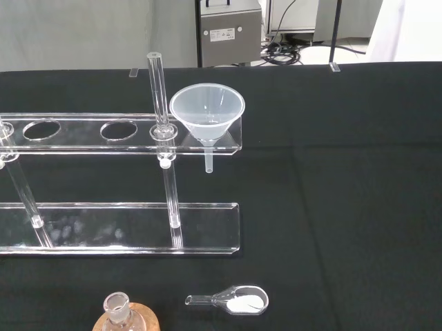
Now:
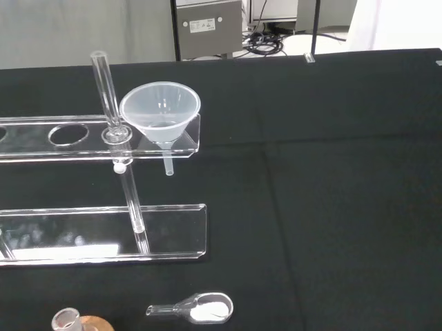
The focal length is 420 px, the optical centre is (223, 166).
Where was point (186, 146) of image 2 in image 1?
[228, 144]
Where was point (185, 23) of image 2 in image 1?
[205, 32]
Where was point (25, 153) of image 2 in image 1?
[79, 146]
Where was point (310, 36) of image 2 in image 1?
[328, 47]
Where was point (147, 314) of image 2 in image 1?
[186, 303]
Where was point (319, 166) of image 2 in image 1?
[347, 170]
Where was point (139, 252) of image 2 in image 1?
[174, 245]
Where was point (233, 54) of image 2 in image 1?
[251, 64]
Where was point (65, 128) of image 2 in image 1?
[115, 124]
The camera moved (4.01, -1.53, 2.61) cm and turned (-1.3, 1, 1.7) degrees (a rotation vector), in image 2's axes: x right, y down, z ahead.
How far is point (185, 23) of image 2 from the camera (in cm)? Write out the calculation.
In image 1: (205, 32)
Lens distortion: small
Without the rotation = (205, 32) rotated by (1.3, -1, -1.7) degrees = (193, 22)
Disparity in x = 193 − 185 = 8 px, too small to triangulate
Depth by eye ≈ 196.1 cm
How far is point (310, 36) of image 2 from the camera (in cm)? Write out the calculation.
In image 1: (328, 47)
Lens distortion: small
Without the rotation = (328, 47) rotated by (1.3, -1, -1.7) degrees = (317, 34)
Disparity in x = 317 − 310 = 7 px, too small to triangulate
Depth by eye ≈ 242.6 cm
